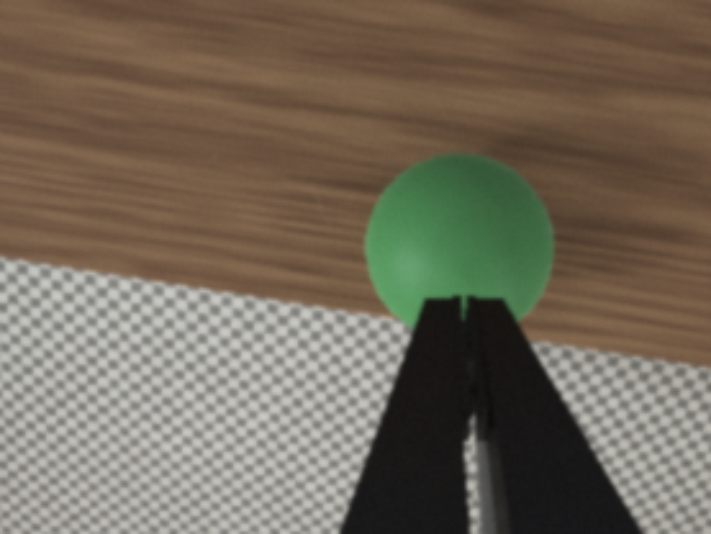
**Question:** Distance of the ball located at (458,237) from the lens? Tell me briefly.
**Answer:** Approximately 14.0 cm.

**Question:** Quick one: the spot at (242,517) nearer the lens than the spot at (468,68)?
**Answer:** Nope

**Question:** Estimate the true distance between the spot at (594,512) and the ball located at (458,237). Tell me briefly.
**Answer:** roughly 7.5 cm

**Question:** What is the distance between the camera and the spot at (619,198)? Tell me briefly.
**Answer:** About 18.0 cm from the camera.

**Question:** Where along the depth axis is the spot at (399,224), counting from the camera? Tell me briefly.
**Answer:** It's 14.8 cm away.

